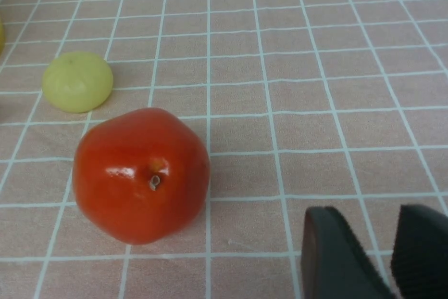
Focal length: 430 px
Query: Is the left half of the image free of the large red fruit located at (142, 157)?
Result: No
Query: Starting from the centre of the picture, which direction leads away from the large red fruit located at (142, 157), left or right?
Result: Right
